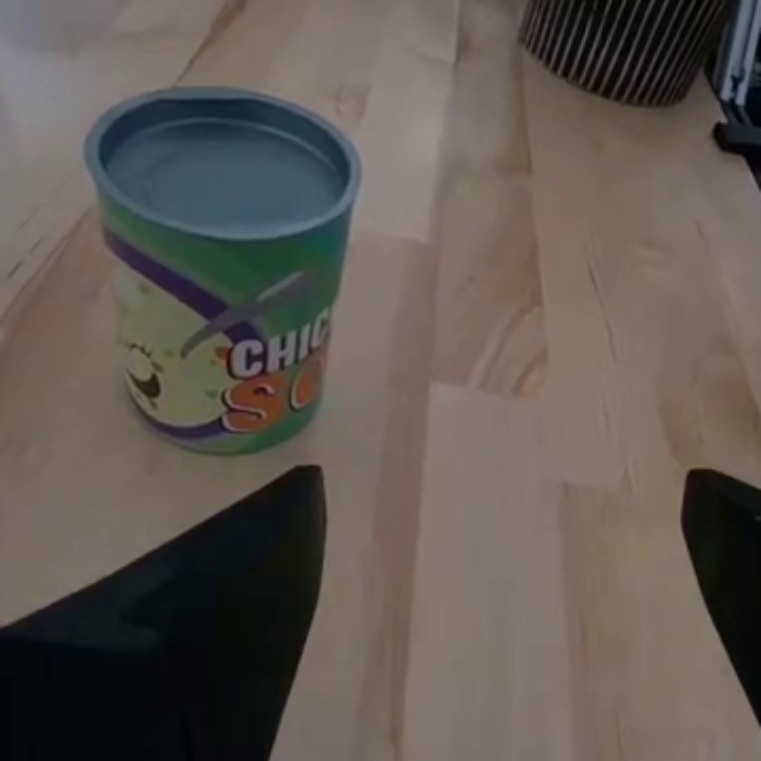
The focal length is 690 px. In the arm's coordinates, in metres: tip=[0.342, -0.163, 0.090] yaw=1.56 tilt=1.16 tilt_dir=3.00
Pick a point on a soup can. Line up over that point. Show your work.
Soup can: pixel (225, 267)
Going straight down, the gripper lands at: (392, 717)
Gap right in the image ≈ -0.060 m
Gap up in the image ≈ 0.066 m
Image right, in the arm's axes = (cos(yaw), sin(yaw)) = (cos(1.56), sin(1.56)) = (0.011, 1.000)
Image up, in the arm's axes = (-sin(yaw), cos(yaw)) = (-1.000, 0.011)
Move = gap right * image right + gap up * image up = -0.060 * (0.011, 1.000) + 0.066 * (-1.000, 0.011) = (-0.067, -0.059) m
Goal = tip + move = (0.342, -0.163) + (-0.067, -0.059) = (0.275, -0.222) m
Distance to move = sqrt((-0.067)^2 + (-0.059)^2) = 0.089 m
Lined up already (within 0.02 m)? 0.089 >= 0.02, so no
